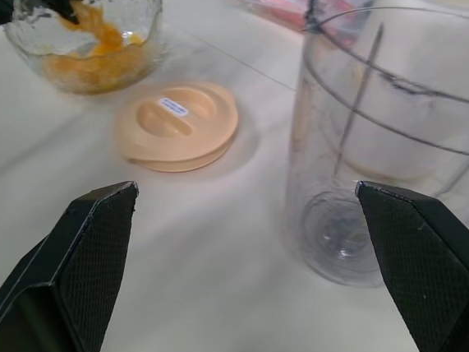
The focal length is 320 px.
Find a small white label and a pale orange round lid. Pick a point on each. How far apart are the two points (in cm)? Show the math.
Small white label: at (173, 107), depth ≈ 33.6 cm
Pale orange round lid: at (179, 126), depth ≈ 32.7 cm
Offset across the image ≈ 2.2 cm
Depth offset = 33.6 − 32.7 = 0.9 cm
Total distance = √(offset across the image² + depth offset²) = √(2.2² + 0.9²) = 2.4 cm
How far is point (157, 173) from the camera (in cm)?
30.8
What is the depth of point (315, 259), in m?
0.25
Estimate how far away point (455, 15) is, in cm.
17.7
